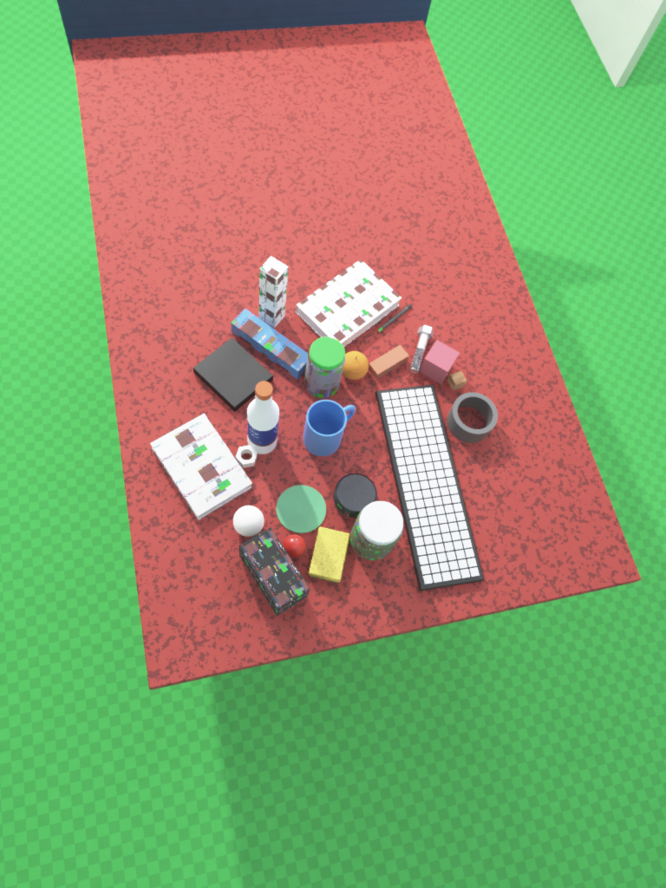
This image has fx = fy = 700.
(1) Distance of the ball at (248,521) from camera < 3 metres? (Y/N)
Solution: Y
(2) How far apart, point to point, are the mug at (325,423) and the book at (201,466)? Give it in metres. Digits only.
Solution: 0.27
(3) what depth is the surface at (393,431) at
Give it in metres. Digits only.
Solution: 1.46
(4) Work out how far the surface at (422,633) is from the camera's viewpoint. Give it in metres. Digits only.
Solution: 2.12
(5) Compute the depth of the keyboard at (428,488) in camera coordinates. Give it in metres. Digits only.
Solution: 1.42
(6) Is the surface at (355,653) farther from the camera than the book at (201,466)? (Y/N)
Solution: Y
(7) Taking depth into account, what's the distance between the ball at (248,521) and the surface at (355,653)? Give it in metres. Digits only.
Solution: 0.93
